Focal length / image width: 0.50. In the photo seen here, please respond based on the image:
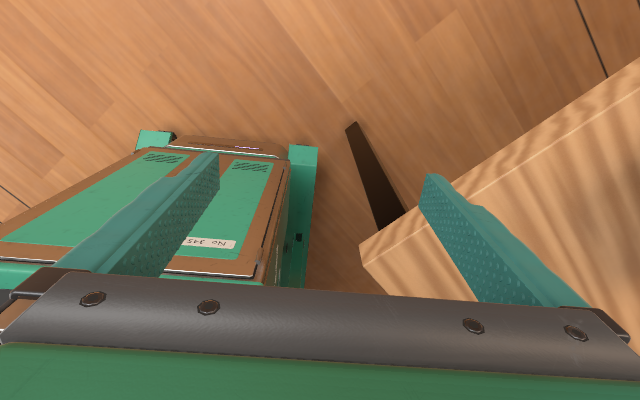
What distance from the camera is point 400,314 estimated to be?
0.074 m

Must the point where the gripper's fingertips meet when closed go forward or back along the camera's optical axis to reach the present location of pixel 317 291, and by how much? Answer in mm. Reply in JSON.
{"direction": "back", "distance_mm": 130}

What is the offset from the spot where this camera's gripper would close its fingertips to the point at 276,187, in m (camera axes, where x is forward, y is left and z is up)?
(0.486, 0.094, 0.014)

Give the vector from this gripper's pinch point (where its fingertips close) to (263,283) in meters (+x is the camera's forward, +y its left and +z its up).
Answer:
(0.224, 0.076, -0.123)

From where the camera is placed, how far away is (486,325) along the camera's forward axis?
74 millimetres

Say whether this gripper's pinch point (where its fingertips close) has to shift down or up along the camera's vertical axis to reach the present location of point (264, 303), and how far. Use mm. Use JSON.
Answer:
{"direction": "down", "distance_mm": 35}

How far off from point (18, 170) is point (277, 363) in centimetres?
151.5

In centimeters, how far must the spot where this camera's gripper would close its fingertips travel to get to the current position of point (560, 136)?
28.6

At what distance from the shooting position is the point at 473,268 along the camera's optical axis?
0.140 m

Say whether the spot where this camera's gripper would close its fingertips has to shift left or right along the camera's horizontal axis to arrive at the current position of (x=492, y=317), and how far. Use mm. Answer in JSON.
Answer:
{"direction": "right", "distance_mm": 39}

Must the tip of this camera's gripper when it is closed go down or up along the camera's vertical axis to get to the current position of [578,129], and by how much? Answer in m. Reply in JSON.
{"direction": "up", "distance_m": 0.060}

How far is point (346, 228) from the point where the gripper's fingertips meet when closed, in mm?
1058

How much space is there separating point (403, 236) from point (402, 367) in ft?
1.120

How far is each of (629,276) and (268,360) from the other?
53.8 cm

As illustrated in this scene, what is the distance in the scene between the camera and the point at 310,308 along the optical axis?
7.3 cm

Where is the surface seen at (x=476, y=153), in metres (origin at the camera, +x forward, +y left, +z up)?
(1.132, -0.542, 0.161)

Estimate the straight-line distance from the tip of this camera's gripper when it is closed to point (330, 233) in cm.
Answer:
106.5

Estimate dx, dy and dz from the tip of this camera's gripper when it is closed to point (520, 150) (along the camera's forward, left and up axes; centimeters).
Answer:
(15.8, -22.3, 4.3)

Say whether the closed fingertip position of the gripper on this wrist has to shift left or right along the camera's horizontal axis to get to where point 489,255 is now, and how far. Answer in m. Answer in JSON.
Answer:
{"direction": "right", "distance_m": 0.066}

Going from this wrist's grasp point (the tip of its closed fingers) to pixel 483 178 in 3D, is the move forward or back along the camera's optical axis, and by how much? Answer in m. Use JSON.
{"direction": "forward", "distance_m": 0.165}
